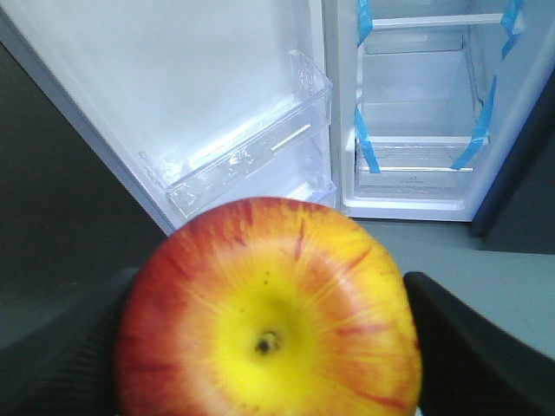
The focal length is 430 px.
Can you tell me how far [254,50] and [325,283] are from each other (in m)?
0.52

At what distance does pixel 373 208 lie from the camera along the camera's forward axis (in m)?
1.22

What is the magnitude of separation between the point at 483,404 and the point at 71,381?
0.07 meters

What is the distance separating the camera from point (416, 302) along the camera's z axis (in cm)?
10.0

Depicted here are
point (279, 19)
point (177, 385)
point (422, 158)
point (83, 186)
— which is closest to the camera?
point (177, 385)

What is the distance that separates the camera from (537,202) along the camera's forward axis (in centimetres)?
93.6

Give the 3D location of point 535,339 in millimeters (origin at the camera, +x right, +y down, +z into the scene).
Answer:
(630, 356, 1046)

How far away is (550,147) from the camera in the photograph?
2.555 feet

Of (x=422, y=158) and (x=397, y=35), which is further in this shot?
(x=397, y=35)

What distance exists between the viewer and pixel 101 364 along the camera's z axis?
0.09m

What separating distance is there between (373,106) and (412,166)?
1.152 feet

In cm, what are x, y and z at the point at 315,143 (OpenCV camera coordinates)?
(7.2, -9.1, 77.9)

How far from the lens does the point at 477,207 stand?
3.710 feet

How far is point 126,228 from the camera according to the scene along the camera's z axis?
1.33 meters

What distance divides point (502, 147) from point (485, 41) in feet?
0.88

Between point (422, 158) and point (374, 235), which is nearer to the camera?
point (422, 158)

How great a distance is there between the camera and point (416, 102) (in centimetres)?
130.9

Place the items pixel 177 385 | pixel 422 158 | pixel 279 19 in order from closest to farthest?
pixel 177 385 < pixel 279 19 < pixel 422 158

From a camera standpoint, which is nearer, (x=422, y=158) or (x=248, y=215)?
(x=248, y=215)

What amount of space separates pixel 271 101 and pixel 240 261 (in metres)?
0.57

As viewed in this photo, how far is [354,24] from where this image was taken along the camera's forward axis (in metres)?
0.76

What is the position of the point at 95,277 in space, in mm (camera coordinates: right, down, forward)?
(-547, 258, 1310)

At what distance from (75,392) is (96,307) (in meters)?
0.02
